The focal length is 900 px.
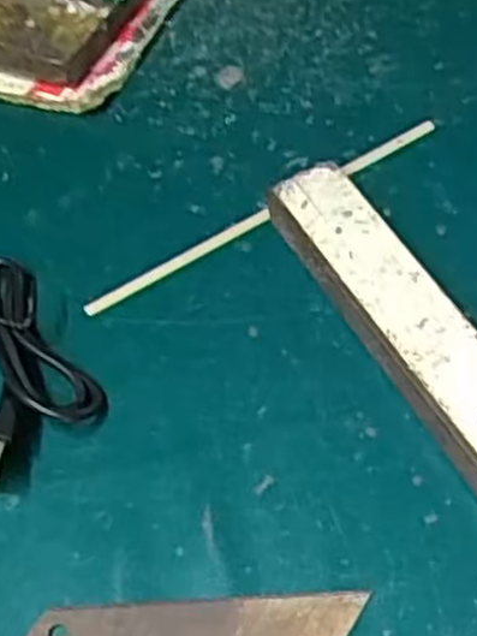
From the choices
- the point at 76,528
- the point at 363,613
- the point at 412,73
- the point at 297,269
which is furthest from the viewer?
the point at 412,73

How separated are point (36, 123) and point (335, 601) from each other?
0.245 m

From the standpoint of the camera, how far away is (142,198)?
0.364m

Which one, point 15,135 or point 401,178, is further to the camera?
point 15,135

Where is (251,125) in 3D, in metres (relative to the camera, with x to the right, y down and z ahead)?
(0.006, -0.076, 0.379)

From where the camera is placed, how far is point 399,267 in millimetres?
297

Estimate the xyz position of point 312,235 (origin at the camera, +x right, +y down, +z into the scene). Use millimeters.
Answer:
(26, -28, 313)

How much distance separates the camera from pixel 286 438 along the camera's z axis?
28.6 centimetres

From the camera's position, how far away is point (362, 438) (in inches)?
11.04

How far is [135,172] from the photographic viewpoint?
1.222 feet

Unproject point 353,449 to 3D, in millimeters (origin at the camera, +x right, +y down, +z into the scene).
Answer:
(36, 41, 279)

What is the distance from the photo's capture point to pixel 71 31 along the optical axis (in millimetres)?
414

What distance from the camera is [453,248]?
32.3 cm

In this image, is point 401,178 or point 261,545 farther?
point 401,178

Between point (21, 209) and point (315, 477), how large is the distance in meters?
0.168

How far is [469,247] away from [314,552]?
0.422ft

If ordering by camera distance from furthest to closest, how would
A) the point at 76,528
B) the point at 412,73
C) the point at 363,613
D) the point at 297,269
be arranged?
1. the point at 412,73
2. the point at 297,269
3. the point at 76,528
4. the point at 363,613

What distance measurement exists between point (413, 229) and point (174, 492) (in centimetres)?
13.0

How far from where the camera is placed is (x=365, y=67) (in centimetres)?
38.9

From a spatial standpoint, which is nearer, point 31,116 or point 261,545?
point 261,545

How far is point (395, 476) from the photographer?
0.887 ft

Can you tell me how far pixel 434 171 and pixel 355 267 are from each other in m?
0.070
